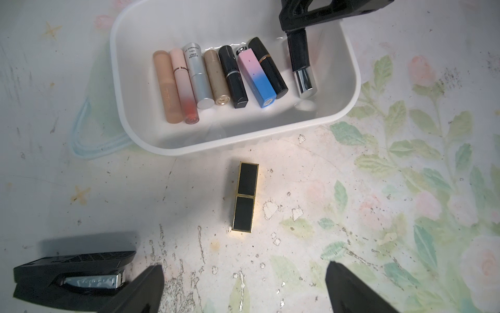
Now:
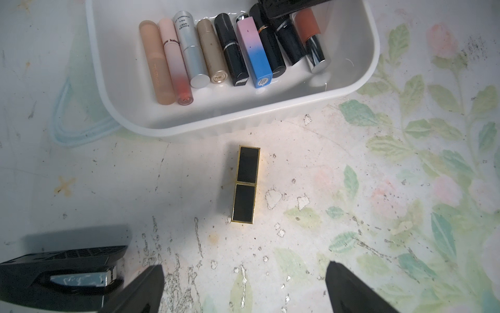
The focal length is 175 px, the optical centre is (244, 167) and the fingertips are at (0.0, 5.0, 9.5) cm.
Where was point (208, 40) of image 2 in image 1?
[214, 68]
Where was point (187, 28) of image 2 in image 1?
[196, 57]
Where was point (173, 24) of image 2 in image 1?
[183, 54]
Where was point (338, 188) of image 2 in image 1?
[329, 202]
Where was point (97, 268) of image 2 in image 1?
[108, 271]
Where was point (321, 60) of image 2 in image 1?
[308, 88]
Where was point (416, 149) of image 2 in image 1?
[399, 167]
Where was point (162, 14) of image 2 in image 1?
[172, 44]
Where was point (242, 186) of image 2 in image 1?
[242, 198]
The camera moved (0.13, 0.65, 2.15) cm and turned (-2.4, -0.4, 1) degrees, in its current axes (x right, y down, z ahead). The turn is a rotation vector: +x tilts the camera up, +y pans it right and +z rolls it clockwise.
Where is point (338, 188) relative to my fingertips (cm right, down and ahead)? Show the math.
Match in image 1: (329, 202)
Lens distortion: small
With the camera's turn undone = (329, 202) rotated by (2.4, 0.4, -1) degrees = (330, 193)
Parallax in x = 330 - 338 = -8 px, too small to triangulate
Estimated depth: about 20.8 cm
Right of the camera = (x - centre x) * depth / focal length = (338 - 244) * 20.8 / 175 = 11.2 cm
Down from the camera = (y - centre y) * depth / focal length = (188 - 167) * 20.8 / 175 = 2.5 cm
From the fingertips = (right, down, depth) - fingertips = (11.2, 2.5, 20.8) - (0.0, 5.0, 9.5) = (11.2, -2.5, 11.3) cm
Is that point where the fingertips would close? no
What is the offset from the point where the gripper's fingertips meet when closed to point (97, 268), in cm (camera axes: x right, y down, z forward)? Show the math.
Match in image 1: (108, 271)
Lens distortion: small
With the camera's turn undone = (108, 271) rotated by (2.4, 0.4, -1) degrees = (115, 263)
Parallax in x = 115 - 97 = 18 px
Pixels from centre = 115 - 244 = -129 px
Depth = (focal length * move right - pixels from centre * move ahead) / parallax = (175 * 0.13 - (-129) * 2.15) / 18 = (22.75 - (-277.35)) / 18 = 300.1 / 18 = 16.7 cm
Right of the camera: about -14.1 cm
Down from the camera: about 9.0 cm
From the fingertips = (right, down, depth) - fingertips = (-14.1, 9.0, 16.7) - (0.0, 5.0, 9.5) = (-14.1, 4.0, 7.2) cm
Is that point where the fingertips would close? no
